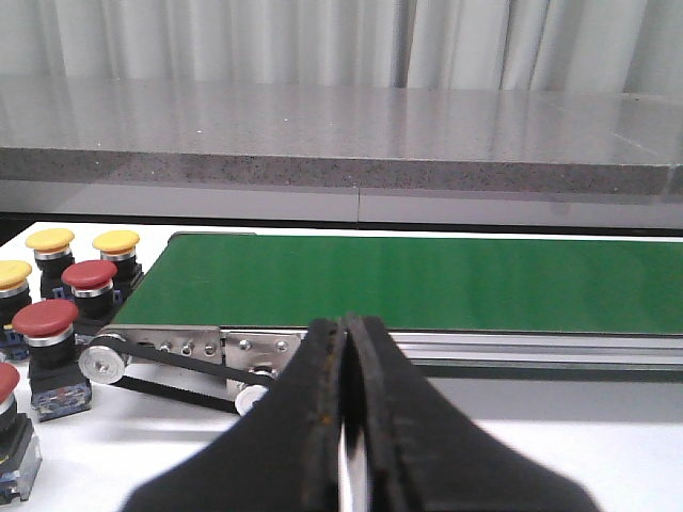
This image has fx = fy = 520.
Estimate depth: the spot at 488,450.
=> ~68 millimetres
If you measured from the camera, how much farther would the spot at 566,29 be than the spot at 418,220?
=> ~478 millimetres
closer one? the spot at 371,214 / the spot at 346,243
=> the spot at 346,243
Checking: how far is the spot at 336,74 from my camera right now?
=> ~1153 millimetres
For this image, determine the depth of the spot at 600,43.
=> ~1168 millimetres
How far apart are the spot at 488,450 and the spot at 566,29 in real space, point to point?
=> ~1274 millimetres
